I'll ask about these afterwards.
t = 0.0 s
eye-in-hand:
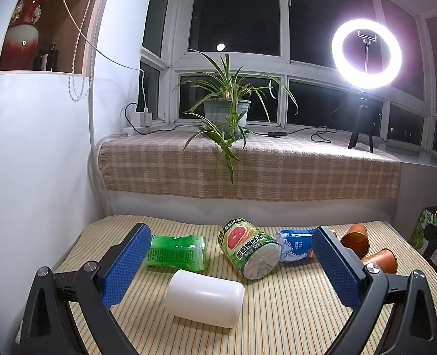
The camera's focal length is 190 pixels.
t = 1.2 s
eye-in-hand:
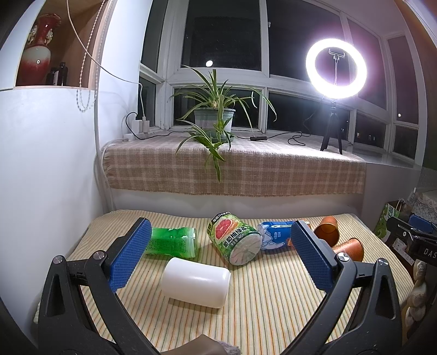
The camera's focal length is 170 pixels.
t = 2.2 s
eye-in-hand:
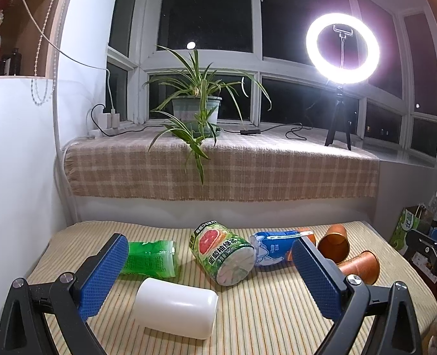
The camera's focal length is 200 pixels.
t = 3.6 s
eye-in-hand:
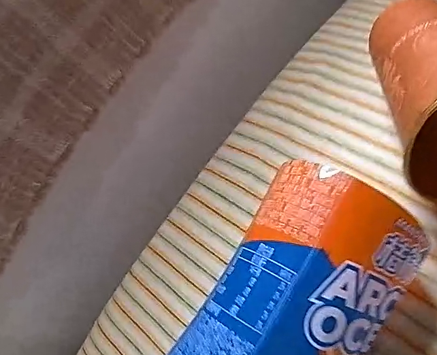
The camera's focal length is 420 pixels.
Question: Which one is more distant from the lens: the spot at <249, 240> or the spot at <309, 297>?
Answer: the spot at <249, 240>

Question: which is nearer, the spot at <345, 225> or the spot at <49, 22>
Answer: the spot at <345, 225>

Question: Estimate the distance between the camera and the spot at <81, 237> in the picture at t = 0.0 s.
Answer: 15.2 inches

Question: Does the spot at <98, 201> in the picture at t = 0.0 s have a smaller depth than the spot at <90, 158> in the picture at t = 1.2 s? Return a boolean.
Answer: false

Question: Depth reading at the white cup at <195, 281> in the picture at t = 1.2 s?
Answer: 7.9 inches

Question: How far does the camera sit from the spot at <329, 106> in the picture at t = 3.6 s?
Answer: 9.1 inches

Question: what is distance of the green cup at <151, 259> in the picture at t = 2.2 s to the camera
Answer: 11.1 inches

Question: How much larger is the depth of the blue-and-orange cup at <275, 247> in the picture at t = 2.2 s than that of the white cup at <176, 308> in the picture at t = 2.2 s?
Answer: 5.3 inches

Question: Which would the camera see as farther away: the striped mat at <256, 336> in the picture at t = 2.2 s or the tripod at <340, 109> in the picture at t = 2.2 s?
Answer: the tripod

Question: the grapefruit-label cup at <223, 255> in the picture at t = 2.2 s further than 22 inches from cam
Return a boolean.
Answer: false

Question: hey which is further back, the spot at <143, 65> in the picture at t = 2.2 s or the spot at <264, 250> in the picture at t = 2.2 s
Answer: the spot at <143, 65> in the picture at t = 2.2 s

